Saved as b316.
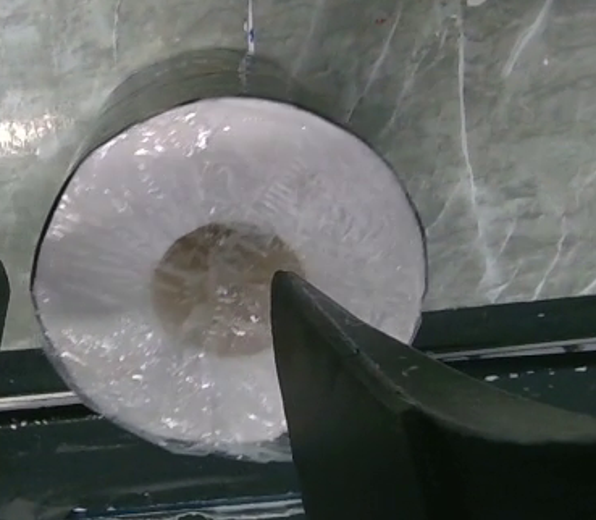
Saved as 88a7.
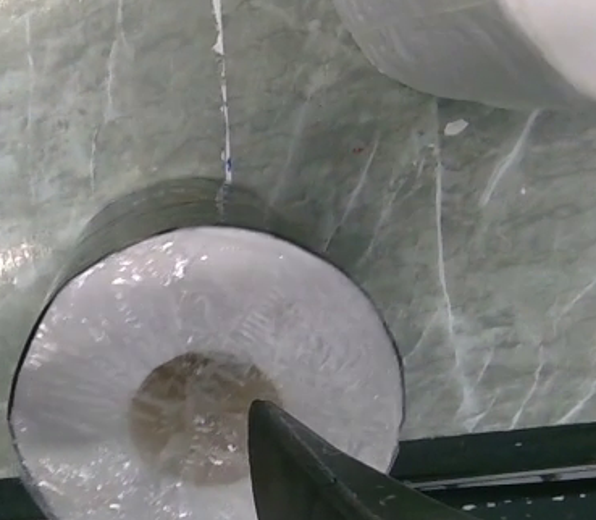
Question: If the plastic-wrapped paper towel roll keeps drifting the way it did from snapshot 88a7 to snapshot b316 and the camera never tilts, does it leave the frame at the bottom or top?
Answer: Top

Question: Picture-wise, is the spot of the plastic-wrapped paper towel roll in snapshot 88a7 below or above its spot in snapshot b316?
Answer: Below

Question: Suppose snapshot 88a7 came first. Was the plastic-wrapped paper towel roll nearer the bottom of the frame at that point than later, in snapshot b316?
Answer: Yes

